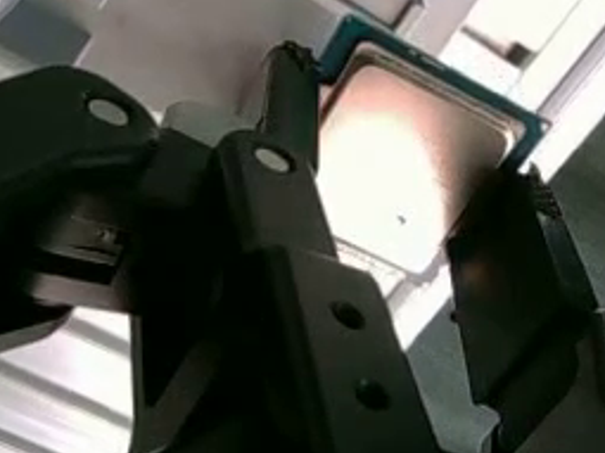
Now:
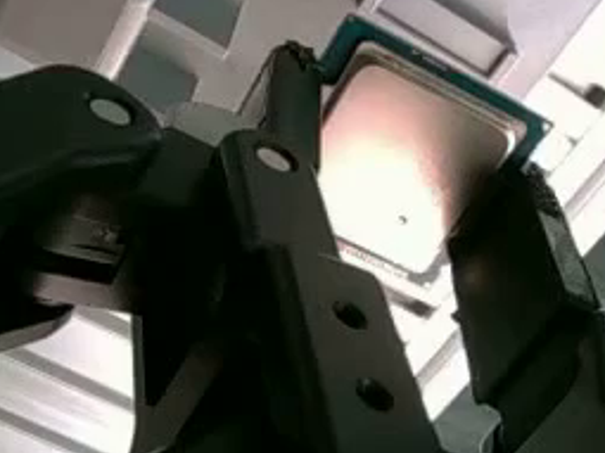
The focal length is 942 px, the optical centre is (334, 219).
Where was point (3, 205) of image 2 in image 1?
on the gripper
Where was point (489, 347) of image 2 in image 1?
on the gripper
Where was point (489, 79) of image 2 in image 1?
[395, 32]
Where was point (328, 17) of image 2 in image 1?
out of view
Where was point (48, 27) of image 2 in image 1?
out of view
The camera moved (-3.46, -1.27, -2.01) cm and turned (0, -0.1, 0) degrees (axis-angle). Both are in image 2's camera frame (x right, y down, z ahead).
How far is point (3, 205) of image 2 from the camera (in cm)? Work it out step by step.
Same point in image 1: it moves with the camera, so can't triangulate
Depth ≈ 9.0 cm
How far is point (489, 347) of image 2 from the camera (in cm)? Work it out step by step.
Same point in image 1: it moves with the camera, so can't triangulate
Depth ≈ 13.8 cm
